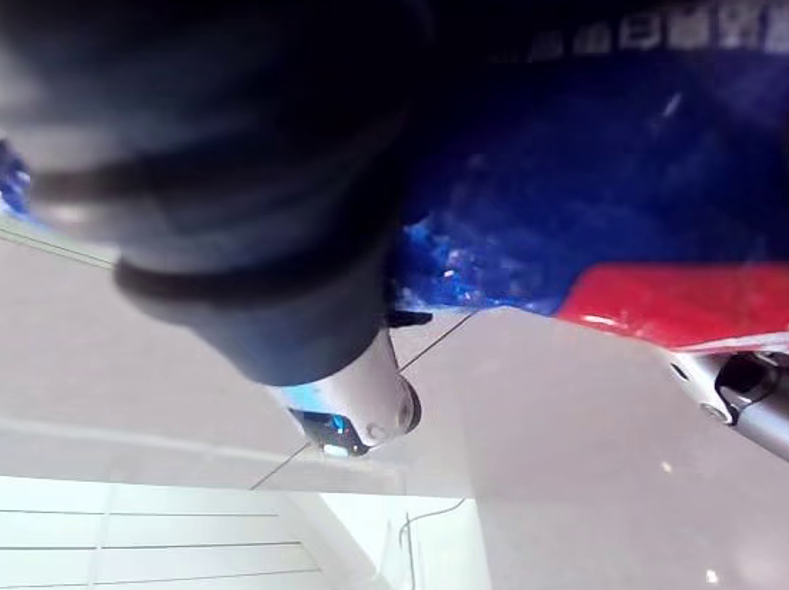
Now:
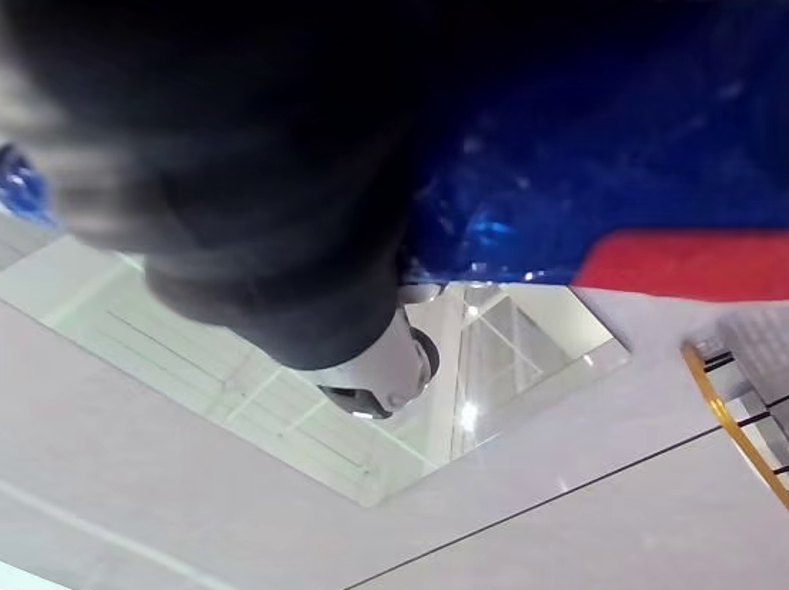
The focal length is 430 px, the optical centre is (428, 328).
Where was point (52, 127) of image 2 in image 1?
on the gripper
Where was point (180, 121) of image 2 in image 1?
on the gripper
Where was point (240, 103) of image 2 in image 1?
on the gripper
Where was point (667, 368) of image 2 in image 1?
hidden
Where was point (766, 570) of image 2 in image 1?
hidden
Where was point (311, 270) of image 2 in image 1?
on the gripper
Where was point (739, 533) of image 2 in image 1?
hidden
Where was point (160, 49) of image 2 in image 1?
on the gripper
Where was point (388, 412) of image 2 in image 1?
on the gripper
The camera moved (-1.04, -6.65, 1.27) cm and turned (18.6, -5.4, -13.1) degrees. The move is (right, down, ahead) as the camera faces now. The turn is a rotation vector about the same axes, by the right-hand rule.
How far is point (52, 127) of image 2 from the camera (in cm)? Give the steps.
Same point in image 1: it moves with the camera, so can't triangulate
Estimated depth ≈ 3.9 cm
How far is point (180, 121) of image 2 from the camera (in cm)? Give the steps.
Same point in image 1: it moves with the camera, so can't triangulate
Estimated depth ≈ 4.0 cm
